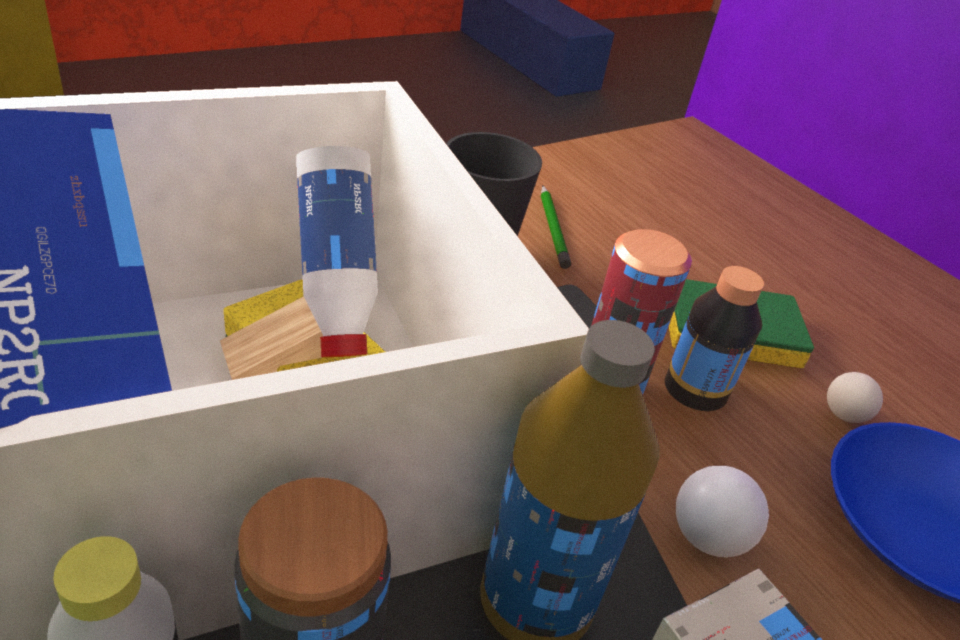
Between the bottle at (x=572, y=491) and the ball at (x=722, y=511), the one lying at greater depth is the ball.
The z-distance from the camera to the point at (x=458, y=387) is 38.6 centimetres.
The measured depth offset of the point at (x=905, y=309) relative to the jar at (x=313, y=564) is 45.1 centimetres.
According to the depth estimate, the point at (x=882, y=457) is 58.9 centimetres from the camera.
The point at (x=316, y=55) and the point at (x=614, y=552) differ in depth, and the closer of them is the point at (x=614, y=552).
